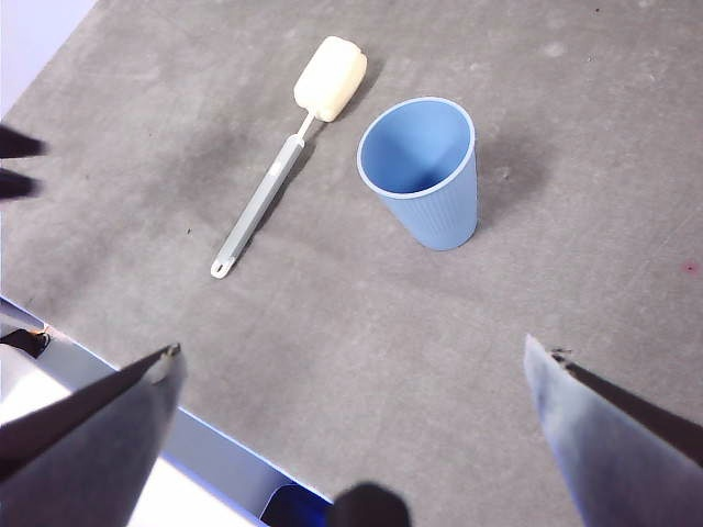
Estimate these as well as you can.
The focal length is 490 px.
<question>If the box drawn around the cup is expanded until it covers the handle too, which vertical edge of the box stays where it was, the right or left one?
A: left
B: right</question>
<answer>B: right</answer>
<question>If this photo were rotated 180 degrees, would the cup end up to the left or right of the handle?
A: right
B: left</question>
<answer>B: left</answer>
